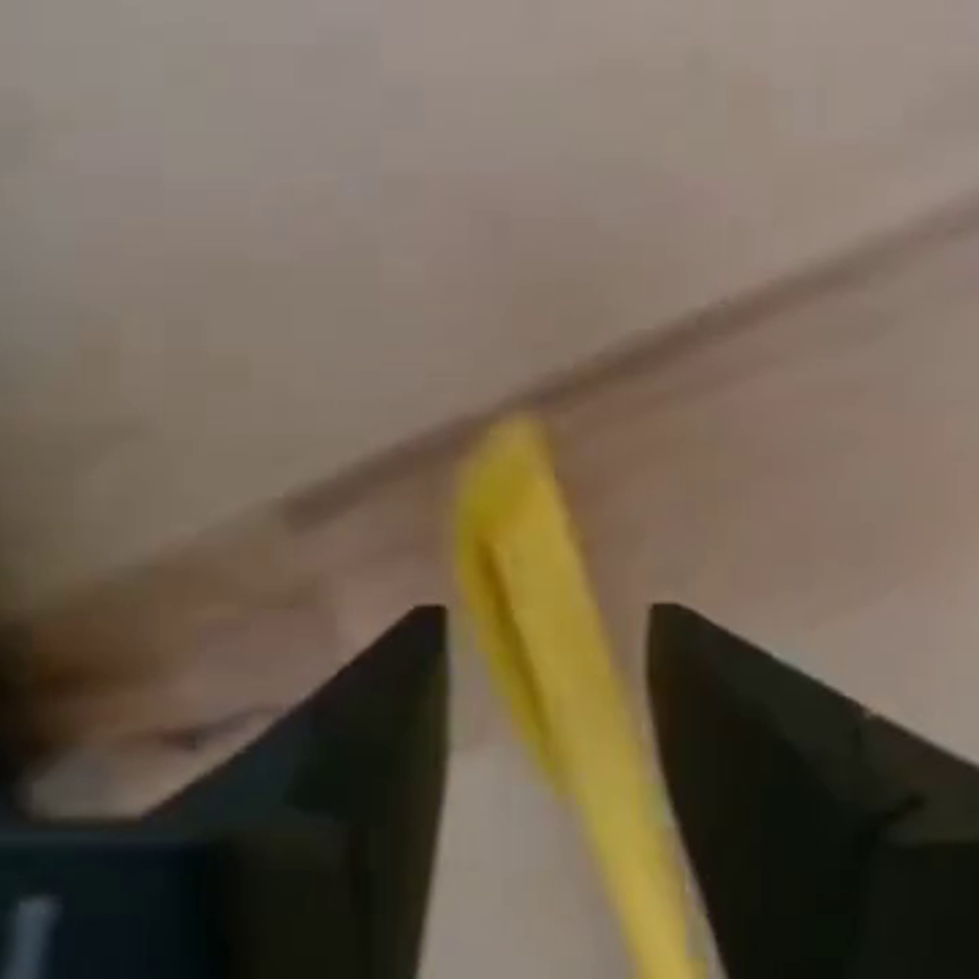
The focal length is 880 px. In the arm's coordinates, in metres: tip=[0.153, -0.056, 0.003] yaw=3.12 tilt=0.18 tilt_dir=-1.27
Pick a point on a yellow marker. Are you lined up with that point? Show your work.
Yellow marker: at (556, 713)
Spot straight below the gripper: (553, 617)
Offset right in the picture: about 0.001 m
Offset up in the picture: about -0.015 m
Picture right, in the arm's axes = (cos(yaw), sin(yaw)) = (cos(3.12), sin(3.12)) = (-1.000, 0.022)
Picture up, in the arm's axes = (-sin(yaw), cos(yaw)) = (-0.022, -1.000)
Move = offset right * picture right + offset up * picture up = 0.001 * (-1.000, 0.022) + (-0.015) * (-0.022, -1.000) = (-0.001, 0.015) m
Target = tip + move = (0.153, -0.056) + (-0.001, 0.015) = (0.152, -0.041) m
Distance to move = sqrt((-0.001)^2 + 0.015^2) = 0.015 m
Lined up (within 0.02 m)? 0.015 < 0.02, so yes
